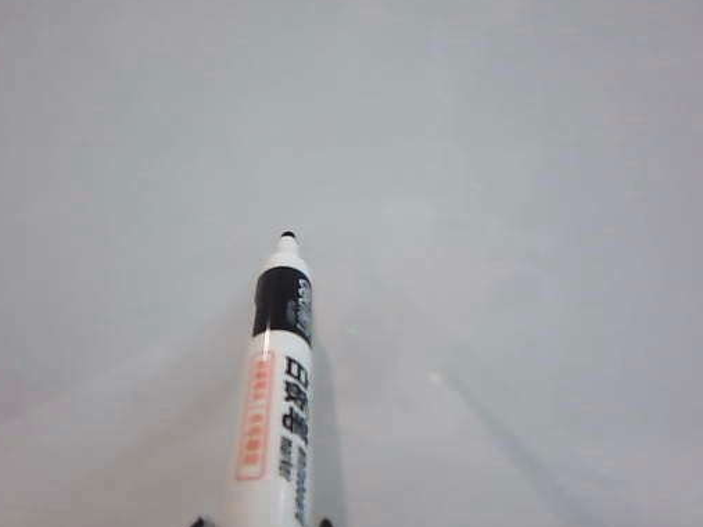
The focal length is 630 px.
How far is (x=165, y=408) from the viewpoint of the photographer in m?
0.276

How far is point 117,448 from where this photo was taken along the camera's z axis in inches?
11.68

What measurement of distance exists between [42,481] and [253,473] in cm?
28.6

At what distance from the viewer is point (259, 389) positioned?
11.6 centimetres

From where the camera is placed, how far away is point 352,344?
0.748 ft

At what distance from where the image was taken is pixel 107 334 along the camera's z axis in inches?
11.07

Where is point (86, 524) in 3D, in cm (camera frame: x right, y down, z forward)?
(-13.9, 13.7, 32.1)

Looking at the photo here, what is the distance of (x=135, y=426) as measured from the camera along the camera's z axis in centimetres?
28.7

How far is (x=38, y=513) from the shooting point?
335 mm

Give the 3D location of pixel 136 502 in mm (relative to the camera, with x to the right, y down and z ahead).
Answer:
(-105, 116, 299)

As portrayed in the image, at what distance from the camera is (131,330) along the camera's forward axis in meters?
0.274

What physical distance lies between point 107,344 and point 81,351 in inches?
0.77

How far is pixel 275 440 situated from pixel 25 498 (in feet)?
0.987

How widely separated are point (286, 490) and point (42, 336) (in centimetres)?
24.9

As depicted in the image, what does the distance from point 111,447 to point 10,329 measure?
0.266 feet

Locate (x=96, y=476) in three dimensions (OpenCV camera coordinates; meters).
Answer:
(-0.128, 0.107, 0.309)

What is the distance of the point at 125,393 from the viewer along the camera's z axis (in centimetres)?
28.5
